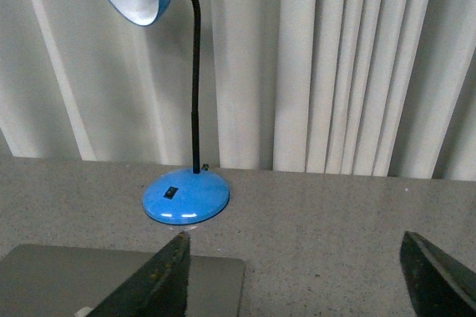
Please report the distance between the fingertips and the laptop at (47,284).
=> 41.1 centimetres.
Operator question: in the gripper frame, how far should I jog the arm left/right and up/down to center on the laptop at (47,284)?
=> Left 26.6 centimetres, then down 24.7 centimetres.
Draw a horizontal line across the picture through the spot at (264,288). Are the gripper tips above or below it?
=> Above.
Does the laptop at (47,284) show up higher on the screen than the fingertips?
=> No.
